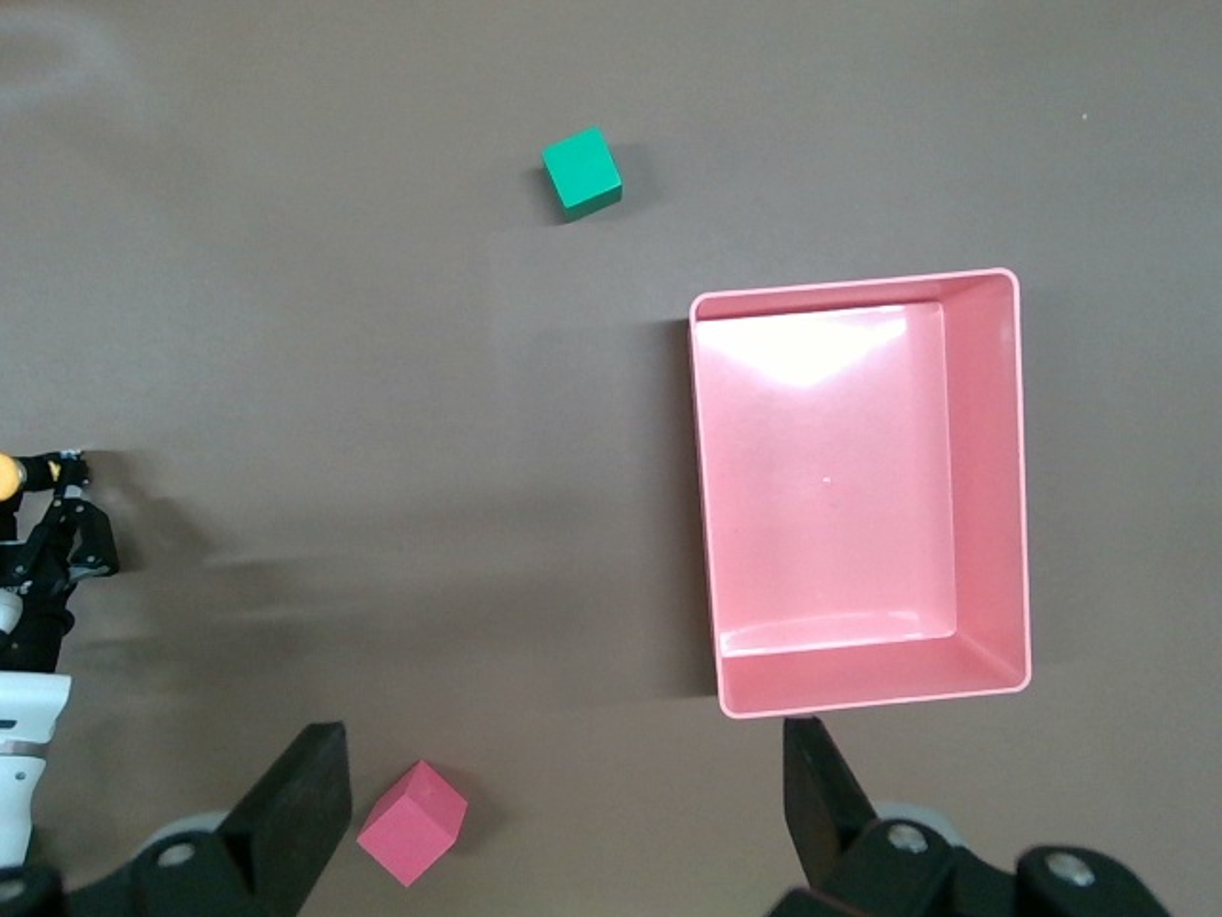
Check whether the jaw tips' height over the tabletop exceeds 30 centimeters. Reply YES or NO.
YES
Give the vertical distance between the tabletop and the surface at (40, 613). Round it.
around 13 centimeters
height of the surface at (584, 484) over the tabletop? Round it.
around 0 centimeters
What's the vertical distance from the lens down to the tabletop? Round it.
around 64 centimeters
